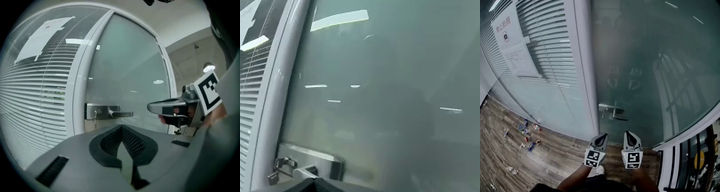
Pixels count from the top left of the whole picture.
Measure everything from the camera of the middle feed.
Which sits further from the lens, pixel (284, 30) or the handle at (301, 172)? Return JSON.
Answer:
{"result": "pixel (284, 30)"}
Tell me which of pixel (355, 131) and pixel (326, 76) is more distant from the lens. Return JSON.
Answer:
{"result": "pixel (326, 76)"}
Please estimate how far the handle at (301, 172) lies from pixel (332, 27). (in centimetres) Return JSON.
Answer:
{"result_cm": 34.0}
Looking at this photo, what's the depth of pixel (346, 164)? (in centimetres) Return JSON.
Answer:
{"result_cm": 23.3}
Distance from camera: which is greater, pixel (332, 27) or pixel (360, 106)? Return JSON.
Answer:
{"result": "pixel (332, 27)"}
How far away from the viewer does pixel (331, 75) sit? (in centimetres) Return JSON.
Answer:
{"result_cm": 29.7}
